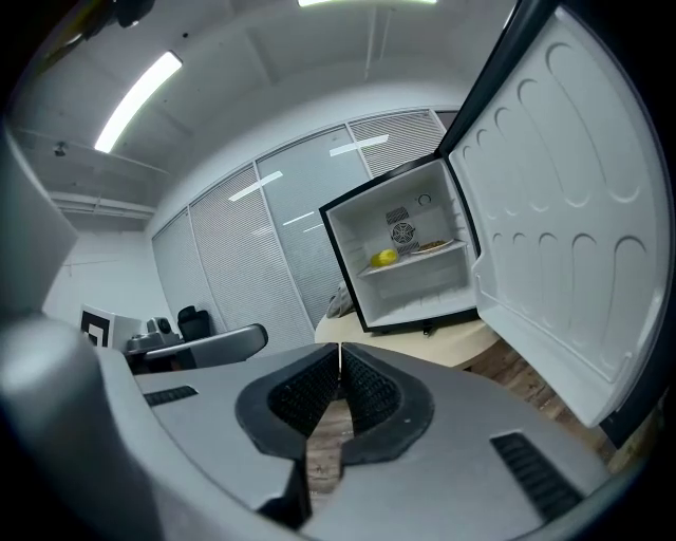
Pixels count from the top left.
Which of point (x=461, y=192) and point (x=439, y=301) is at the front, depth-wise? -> point (x=461, y=192)
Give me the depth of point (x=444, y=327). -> 0.42 m
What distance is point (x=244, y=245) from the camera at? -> 1.57 m
